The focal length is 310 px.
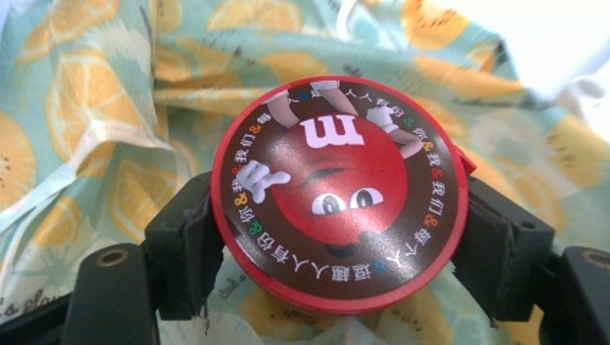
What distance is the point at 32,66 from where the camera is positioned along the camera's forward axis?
0.115m

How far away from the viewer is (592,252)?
0.207ft

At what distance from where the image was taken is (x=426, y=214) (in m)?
0.070

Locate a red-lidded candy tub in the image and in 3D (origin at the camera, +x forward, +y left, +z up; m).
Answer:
[338,194], at (0.072, -0.008, -0.005)

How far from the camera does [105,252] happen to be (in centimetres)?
6.6

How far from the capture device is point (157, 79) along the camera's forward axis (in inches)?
5.94

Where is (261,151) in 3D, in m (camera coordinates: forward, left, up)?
(0.076, 0.011, 0.005)

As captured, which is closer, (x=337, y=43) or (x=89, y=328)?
(x=89, y=328)

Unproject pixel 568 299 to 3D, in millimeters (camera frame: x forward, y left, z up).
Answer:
(57, -49, -24)

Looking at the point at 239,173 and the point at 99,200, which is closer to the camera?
the point at 239,173

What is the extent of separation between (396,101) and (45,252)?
120mm

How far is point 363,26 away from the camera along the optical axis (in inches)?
6.61

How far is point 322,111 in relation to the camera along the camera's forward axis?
0.267 ft

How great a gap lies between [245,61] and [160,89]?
0.047 metres

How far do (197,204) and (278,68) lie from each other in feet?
0.281

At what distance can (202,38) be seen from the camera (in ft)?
0.471

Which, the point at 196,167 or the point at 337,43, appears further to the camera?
the point at 196,167
